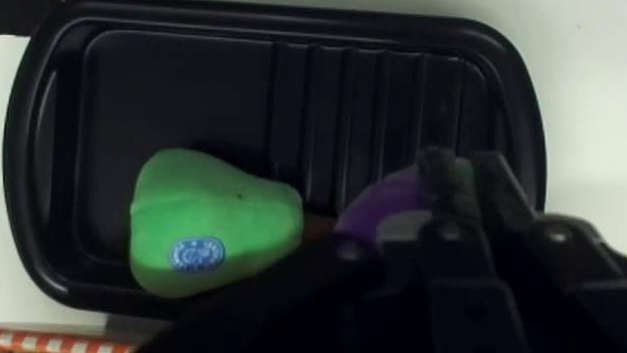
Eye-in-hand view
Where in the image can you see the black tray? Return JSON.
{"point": [171, 82]}
